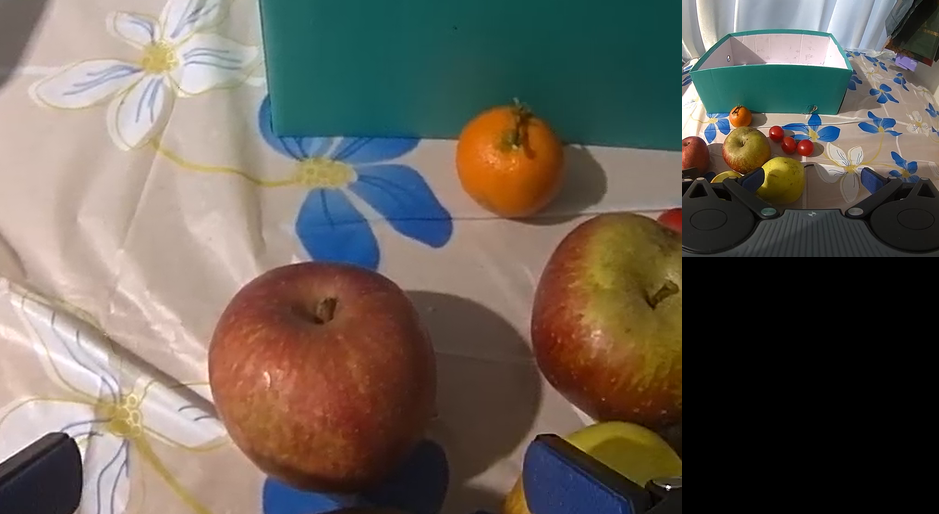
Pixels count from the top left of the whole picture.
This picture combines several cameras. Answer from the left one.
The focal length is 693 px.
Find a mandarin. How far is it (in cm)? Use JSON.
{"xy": [511, 161], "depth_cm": 23.3}
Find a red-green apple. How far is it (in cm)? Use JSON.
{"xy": [636, 319], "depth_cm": 17.6}
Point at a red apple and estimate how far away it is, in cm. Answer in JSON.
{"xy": [321, 375], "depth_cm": 17.1}
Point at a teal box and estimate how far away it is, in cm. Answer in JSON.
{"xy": [557, 31], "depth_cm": 22.1}
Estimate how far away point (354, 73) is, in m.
0.250
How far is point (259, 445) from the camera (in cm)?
17.8
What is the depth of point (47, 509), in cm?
11.6
